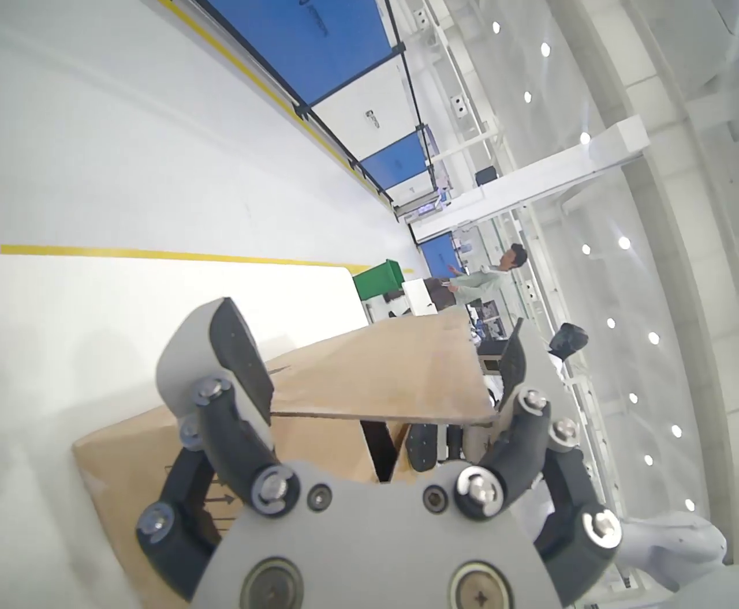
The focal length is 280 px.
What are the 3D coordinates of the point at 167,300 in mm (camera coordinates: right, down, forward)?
(-213, -4, 271)

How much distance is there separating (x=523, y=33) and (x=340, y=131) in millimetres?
3968

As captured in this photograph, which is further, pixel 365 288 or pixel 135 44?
pixel 365 288

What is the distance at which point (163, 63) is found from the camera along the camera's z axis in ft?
4.02

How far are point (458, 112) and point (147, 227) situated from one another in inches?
236.57

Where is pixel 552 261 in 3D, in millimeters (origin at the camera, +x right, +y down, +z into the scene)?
(3594, -878, 5569)

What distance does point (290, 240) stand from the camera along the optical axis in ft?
5.95

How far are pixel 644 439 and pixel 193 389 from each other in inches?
297.71

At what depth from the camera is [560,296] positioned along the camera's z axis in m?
5.61

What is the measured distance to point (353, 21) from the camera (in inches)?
77.87

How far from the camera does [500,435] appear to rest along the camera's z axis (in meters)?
0.08

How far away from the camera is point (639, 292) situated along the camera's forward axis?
445.2 cm

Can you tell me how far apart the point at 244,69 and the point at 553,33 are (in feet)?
15.36

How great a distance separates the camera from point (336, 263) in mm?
2388

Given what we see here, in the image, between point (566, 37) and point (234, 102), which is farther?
point (566, 37)

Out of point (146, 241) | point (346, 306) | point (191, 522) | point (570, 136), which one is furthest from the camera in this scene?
point (570, 136)

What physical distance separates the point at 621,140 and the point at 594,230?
1852 mm

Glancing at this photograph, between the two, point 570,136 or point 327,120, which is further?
point 570,136

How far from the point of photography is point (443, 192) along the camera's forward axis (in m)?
5.64

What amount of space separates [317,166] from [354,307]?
8.035ft

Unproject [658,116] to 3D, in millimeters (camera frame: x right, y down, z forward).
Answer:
(3702, -2485, 3197)

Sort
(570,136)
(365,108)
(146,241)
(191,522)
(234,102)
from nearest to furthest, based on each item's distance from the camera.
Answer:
(191,522)
(146,241)
(234,102)
(365,108)
(570,136)

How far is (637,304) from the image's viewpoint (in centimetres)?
457.3
